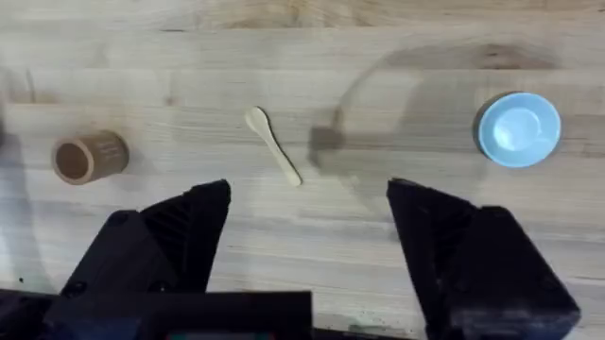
<question>Not the length, the width: how wide is the container (inches)?</question>
<answer>2.3 inches</answer>
<question>Looking at this photo, what's the depth of the container (inches)?</question>
<answer>15.9 inches</answer>
<question>Could you work out the distance between the light blue plate at column 517, row 129 and the spoon at column 272, row 144 (inches)?</question>
<answer>10.7 inches</answer>
<question>How far does the light blue plate lie from the point of view of this shot (inches)?</question>
<answer>14.6 inches</answer>
